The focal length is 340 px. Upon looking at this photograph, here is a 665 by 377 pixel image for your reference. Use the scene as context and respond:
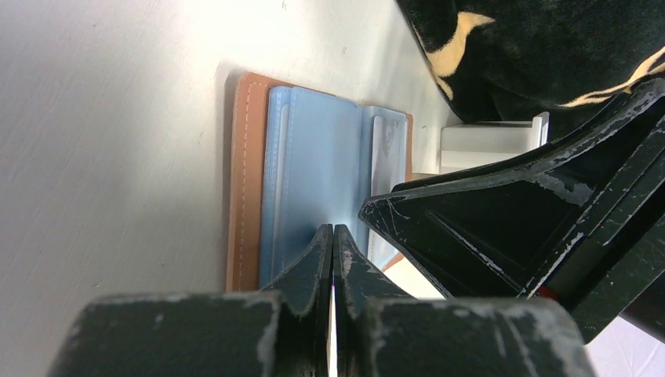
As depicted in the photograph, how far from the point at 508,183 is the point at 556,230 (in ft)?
0.07

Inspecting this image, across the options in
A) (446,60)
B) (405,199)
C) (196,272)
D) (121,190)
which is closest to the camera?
(121,190)

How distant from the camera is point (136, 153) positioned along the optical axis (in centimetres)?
8.8

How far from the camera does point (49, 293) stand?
7.5cm

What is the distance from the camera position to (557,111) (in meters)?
0.36

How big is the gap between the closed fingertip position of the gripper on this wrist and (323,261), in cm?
5.0

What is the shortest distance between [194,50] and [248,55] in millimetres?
21

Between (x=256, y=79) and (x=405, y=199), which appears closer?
(x=256, y=79)

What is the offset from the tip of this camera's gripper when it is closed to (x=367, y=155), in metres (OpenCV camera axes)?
(0.017, -0.036, 0.024)

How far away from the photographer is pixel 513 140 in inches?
10.03

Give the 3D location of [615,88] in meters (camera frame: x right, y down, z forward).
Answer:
(0.254, -0.092, 0.307)

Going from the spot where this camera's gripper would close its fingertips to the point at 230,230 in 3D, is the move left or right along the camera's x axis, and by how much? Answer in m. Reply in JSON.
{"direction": "left", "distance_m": 0.034}

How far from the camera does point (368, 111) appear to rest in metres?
0.17

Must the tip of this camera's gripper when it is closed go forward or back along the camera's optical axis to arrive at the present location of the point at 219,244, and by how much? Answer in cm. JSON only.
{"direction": "back", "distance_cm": 3.6}

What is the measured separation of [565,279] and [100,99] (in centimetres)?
15.2

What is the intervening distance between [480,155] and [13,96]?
273 mm

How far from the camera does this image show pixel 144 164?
0.09 m

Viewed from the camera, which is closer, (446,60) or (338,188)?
(338,188)

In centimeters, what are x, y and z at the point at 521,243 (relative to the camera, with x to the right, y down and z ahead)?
(6.9, 2.0, 12.7)

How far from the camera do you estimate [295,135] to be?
0.12 meters

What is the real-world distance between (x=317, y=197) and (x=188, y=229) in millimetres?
53

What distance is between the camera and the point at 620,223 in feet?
0.34

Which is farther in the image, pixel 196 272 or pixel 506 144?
pixel 506 144

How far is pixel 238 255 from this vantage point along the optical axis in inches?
4.47

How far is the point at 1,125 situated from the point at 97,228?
28 millimetres

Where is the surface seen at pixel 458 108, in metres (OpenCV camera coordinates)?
(0.113, -0.076, 0.317)

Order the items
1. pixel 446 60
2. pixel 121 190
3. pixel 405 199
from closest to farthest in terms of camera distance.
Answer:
1. pixel 121 190
2. pixel 405 199
3. pixel 446 60
